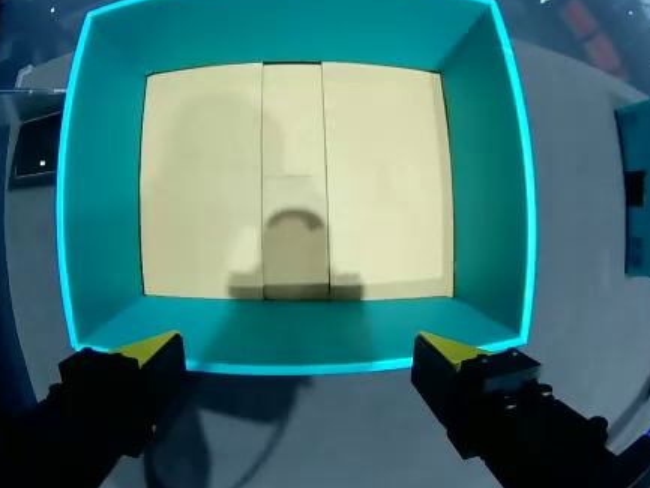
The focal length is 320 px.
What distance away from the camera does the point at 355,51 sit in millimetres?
292

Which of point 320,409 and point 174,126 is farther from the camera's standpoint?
point 320,409

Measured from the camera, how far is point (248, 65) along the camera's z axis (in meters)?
0.308

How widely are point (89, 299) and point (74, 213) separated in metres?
0.075

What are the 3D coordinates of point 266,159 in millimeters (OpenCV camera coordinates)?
(-61, -87, 320)

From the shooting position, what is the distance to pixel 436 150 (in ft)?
1.088

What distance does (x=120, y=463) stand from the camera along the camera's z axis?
13.44 inches

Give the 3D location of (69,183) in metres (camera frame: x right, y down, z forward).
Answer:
(-0.202, -0.044, 0.189)

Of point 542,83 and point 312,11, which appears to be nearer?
point 312,11

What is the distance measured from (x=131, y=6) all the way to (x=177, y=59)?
0.338 ft

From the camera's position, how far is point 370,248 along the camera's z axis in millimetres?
334

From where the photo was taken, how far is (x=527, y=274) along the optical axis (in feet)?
0.692

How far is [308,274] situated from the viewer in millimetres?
331

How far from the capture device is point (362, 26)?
0.808 feet

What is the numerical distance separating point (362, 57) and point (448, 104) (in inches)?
4.37

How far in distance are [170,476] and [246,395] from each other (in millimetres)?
227

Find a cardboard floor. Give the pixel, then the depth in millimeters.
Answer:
(294, 180), 324 millimeters

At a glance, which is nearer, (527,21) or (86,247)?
(86,247)
